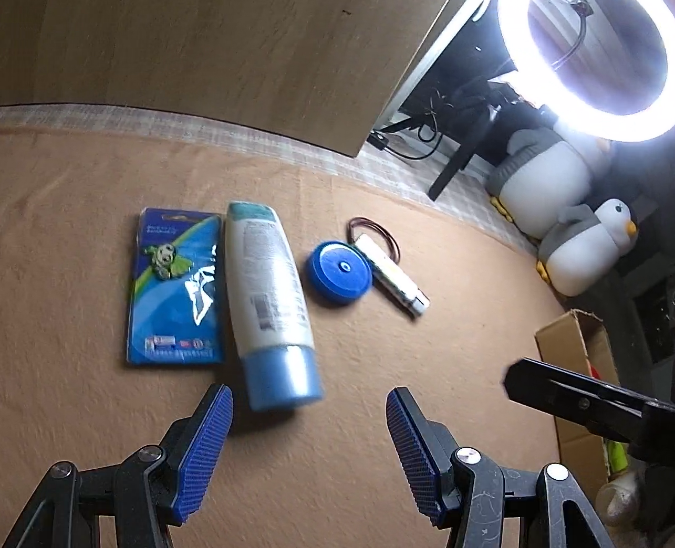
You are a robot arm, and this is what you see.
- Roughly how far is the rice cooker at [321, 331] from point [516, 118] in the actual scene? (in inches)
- can't see any rice cooker
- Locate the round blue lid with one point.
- [339, 273]
